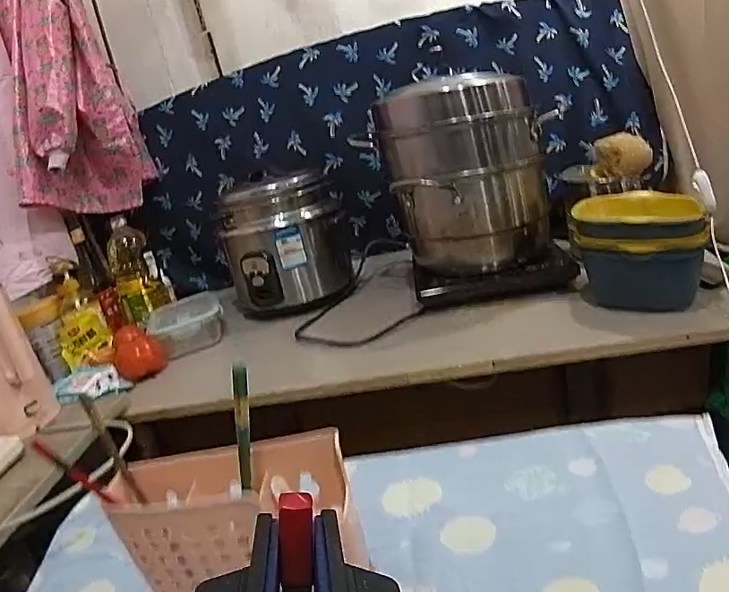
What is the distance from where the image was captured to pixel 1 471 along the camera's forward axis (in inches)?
24.68

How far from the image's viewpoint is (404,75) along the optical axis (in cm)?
116.7

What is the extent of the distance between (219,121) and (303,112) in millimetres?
201

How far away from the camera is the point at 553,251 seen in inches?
37.74

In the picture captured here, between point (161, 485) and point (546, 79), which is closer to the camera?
point (161, 485)

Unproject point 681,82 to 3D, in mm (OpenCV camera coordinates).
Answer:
(637, -451, 927)

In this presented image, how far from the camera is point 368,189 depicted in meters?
1.285

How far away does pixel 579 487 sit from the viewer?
0.476 meters

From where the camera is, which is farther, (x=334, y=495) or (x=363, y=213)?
(x=363, y=213)

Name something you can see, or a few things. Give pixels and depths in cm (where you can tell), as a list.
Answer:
- red chopstick [295,510]
- pink basket [206,546]: 36.1 cm

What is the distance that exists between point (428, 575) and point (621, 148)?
0.822m

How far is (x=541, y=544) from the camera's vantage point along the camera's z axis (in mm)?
419

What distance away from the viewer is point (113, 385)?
878mm

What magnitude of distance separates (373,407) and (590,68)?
0.846 meters

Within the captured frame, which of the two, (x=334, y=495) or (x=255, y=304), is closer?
(x=334, y=495)

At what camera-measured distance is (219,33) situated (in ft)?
4.193

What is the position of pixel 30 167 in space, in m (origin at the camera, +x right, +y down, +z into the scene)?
(-0.725, -0.318, 1.061)

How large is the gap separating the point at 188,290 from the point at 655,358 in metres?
1.161
